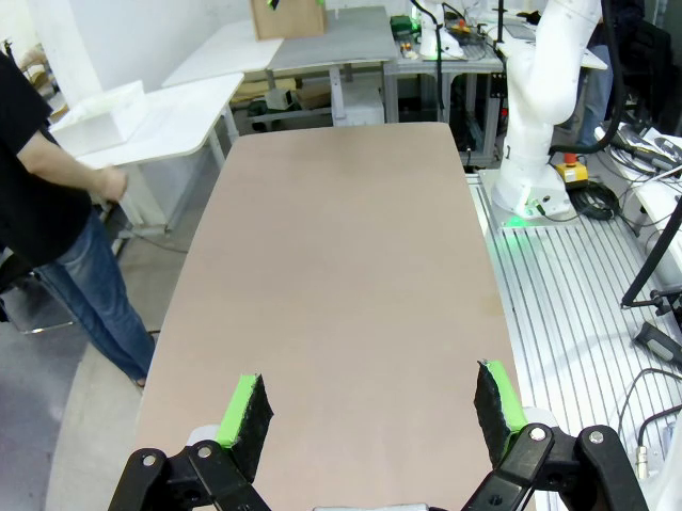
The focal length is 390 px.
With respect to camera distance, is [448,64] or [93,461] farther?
[448,64]

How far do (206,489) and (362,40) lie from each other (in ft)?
7.368

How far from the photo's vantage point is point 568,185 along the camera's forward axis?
949 mm

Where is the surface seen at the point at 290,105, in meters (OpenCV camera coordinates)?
(-0.300, -0.902, 2.192)

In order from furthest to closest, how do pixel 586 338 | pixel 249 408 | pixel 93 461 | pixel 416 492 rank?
pixel 93 461 > pixel 586 338 > pixel 416 492 > pixel 249 408

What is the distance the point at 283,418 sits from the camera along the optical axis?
52.5 cm

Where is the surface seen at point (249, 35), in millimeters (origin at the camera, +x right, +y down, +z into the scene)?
(-634, -1523, 2333)

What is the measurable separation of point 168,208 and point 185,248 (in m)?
0.319

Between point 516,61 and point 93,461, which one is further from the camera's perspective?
point 93,461

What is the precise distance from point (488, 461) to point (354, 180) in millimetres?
639

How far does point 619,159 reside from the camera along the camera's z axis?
896mm

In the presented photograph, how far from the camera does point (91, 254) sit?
0.973 meters

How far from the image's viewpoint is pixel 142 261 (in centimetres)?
210.5

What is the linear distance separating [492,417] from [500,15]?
2.264 m

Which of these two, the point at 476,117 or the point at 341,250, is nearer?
the point at 341,250

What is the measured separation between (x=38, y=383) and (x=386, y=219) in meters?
2.139

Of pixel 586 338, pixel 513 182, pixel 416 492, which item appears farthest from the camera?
pixel 513 182

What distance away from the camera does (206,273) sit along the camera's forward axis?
28.98 inches

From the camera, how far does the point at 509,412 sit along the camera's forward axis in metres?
0.097

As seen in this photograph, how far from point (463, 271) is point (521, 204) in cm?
37.2

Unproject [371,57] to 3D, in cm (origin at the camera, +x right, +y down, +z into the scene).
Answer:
(15.0, -97.2, 172.4)

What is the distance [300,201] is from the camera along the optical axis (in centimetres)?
84.3

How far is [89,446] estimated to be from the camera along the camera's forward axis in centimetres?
137.8
